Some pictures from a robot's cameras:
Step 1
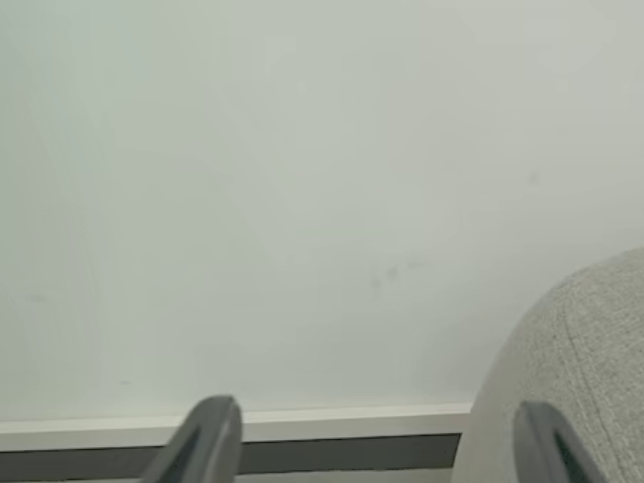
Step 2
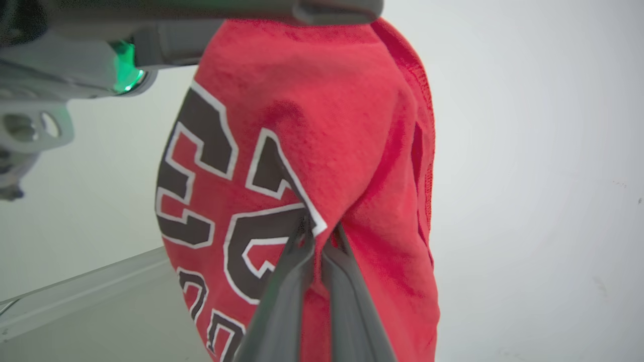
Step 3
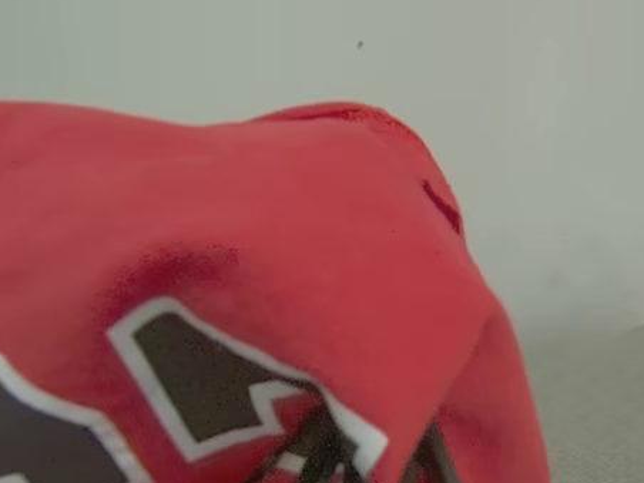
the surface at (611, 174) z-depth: 72 centimeters.
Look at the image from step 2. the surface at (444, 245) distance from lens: 57 centimeters.
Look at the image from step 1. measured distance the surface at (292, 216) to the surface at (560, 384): 33 centimeters.
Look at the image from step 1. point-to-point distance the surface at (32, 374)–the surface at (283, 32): 36 centimeters.
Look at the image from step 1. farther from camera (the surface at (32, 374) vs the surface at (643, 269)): The surface at (32, 374).
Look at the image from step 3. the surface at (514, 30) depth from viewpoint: 60 centimeters.
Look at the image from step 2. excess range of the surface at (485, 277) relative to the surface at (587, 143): 14 centimeters.
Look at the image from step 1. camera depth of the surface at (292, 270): 55 centimeters.
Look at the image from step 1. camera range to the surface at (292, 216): 54 centimeters.
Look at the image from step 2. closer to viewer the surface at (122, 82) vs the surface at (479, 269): The surface at (122, 82).
